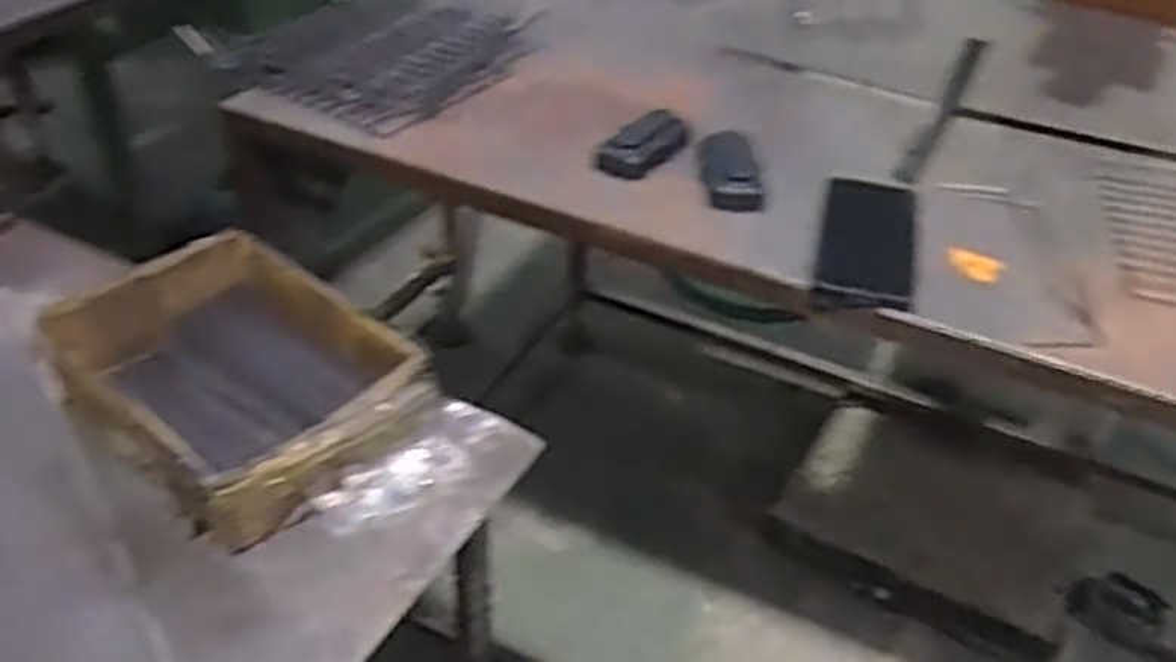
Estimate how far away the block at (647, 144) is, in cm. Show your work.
Endpoints: (602, 172), (679, 117)
Actual span ≈ 8.5 cm
Span in the image = sqrt((679 - 602)^2 + (172 - 117)^2) = 95 px
Focal length ≈ 1020 px
Depth = focal length * actual span / span in the image = 1020 * 8.5 / 95 = 91.3 cm
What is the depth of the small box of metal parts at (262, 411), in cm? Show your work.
Endpoints: (70, 297), (273, 535)
Actual span ≈ 23.0 cm
Span in the image = sqrt((273 - 70)^2 + (535 - 297)^2) = 313 px
Depth = focal length * actual span / span in the image = 1020 * 23.0 / 313 = 75.0 cm
